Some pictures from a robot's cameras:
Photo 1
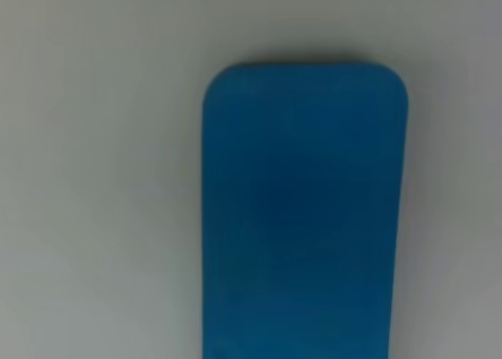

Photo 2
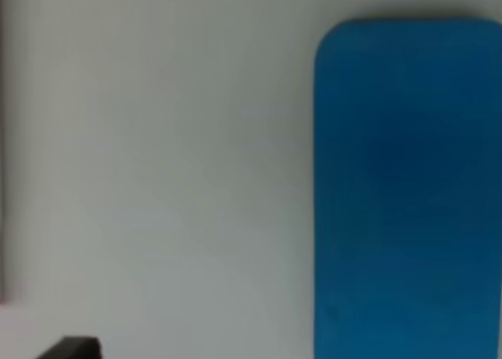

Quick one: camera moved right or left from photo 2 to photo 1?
Right
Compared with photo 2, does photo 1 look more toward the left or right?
Right
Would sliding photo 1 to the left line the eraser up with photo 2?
No
